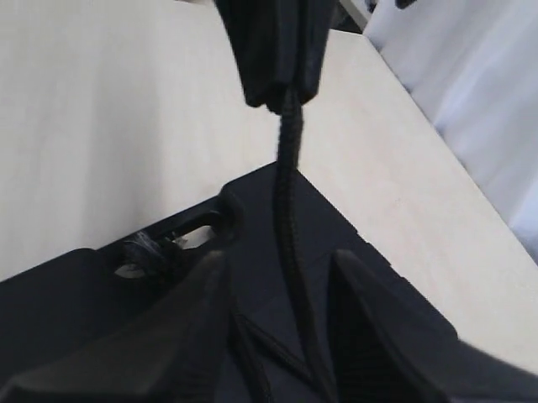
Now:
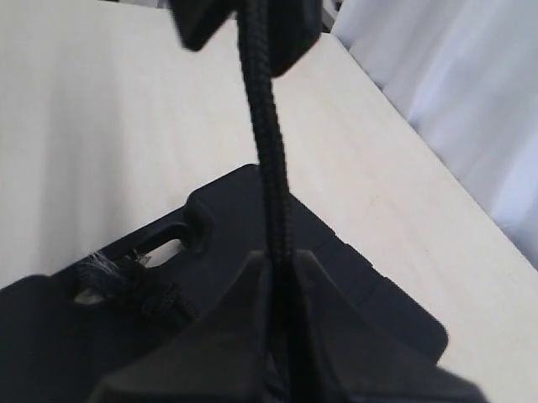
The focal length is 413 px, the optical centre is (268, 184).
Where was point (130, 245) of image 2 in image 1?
[170, 227]
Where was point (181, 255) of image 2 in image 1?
[214, 240]
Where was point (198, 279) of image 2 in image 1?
[229, 263]
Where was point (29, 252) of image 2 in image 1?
[75, 228]
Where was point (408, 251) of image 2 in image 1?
[425, 254]
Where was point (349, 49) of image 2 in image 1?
[380, 52]
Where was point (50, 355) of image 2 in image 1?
[98, 320]
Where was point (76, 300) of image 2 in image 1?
[121, 274]
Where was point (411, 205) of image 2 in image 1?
[431, 209]
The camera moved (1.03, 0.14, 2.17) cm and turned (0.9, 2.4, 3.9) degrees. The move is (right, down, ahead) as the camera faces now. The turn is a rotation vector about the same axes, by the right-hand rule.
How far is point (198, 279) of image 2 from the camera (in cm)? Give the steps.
In image 1: (229, 263)
Lens distortion: small
With the camera's turn undone = (229, 263) rotated by (-0.9, -2.4, -3.9) degrees = (217, 273)
Disparity in x = 217 − 198 = 19 px
Pixels from centre = 217 − 268 = -51 px
Depth = (focal length × move right − pixels from centre × move ahead) ÷ disparity = (413 × 1.03 − (-51) × 2.17) ÷ 19 = (425.39 − (-110.67)) ÷ 19 = 536.06 ÷ 19 = 28.2 cm
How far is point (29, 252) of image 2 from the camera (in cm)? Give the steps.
In image 1: (75, 228)
Lens distortion: small
With the camera's turn undone = (75, 228) rotated by (-0.9, -2.4, -3.9) degrees = (57, 249)
Disparity in x = 57 − 29 = 28 px
Pixels from centre = 57 − 268 = -211 px
Depth = (focal length × move right − pixels from centre × move ahead) ÷ disparity = (413 × 1.03 − (-211) × 2.17) ÷ 28 = (425.39 − (-457.87)) ÷ 28 = 883.26 ÷ 28 = 31.5 cm
